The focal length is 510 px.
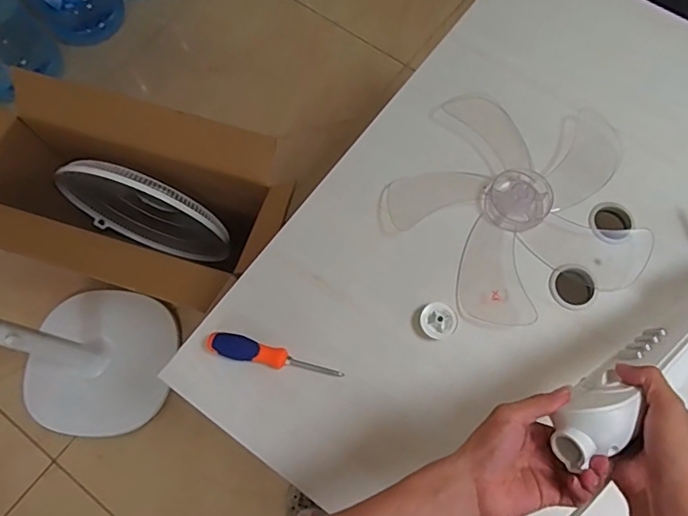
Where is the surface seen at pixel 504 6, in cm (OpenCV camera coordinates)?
(27.5, -43.2, 86.0)

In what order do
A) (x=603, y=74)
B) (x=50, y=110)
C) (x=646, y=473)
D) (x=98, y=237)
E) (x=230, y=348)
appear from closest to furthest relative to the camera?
(x=646, y=473), (x=230, y=348), (x=603, y=74), (x=50, y=110), (x=98, y=237)

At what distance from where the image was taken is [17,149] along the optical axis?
117.5cm

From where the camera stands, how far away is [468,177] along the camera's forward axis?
0.778 metres

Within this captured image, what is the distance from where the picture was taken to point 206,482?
1.285 meters

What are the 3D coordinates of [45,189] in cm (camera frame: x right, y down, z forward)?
(-71.4, -16.4, 129.8)

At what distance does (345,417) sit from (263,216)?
50.9cm

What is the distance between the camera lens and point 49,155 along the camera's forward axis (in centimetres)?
123.8

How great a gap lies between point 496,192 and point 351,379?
1.147 feet

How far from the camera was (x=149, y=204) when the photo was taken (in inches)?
57.48

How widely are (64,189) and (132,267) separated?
38.0 centimetres

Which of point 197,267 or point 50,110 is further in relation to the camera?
point 197,267

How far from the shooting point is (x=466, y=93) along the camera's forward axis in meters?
0.829

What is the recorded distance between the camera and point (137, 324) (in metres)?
1.414

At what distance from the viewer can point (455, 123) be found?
81.2 centimetres

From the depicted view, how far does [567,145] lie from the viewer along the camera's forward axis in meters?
0.776

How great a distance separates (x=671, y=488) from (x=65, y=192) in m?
1.394

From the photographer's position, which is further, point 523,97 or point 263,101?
point 263,101

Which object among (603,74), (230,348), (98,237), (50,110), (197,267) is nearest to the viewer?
(230,348)

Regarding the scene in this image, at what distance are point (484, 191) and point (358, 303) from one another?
0.845 feet

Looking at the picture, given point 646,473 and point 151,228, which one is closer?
point 646,473

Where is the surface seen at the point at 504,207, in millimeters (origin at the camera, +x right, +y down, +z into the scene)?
(242, -76, 753)

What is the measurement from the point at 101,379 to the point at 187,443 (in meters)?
0.301
